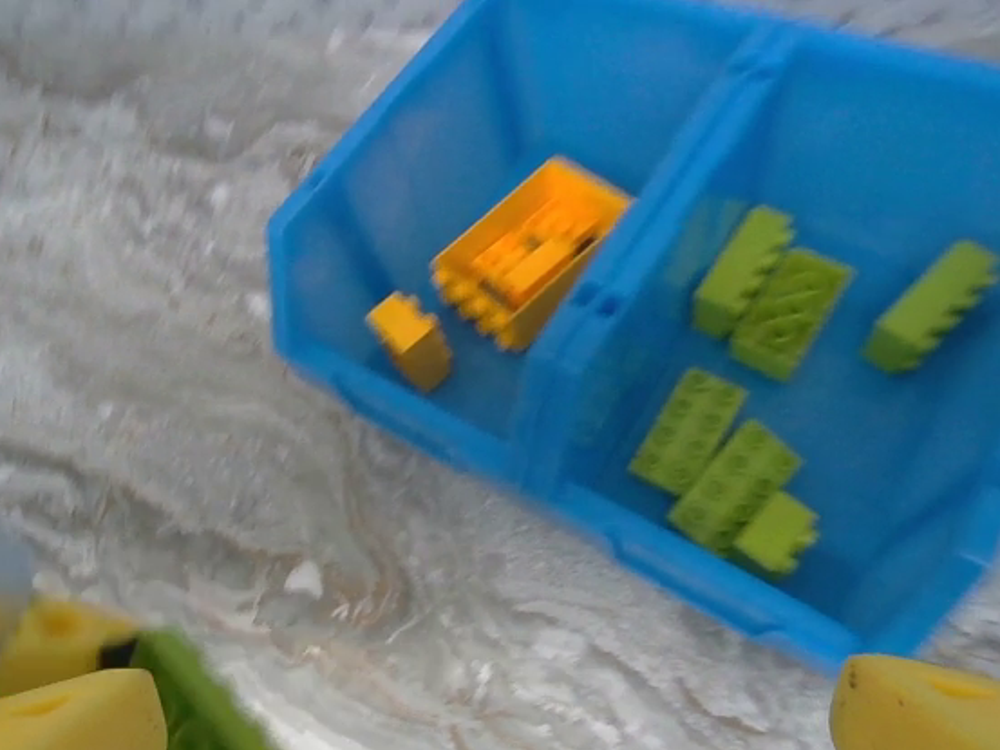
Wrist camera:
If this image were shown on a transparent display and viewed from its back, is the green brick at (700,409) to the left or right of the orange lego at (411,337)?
Left.
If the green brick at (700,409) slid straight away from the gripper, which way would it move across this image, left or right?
Right.
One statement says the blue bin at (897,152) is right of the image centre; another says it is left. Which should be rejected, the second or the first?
The second.
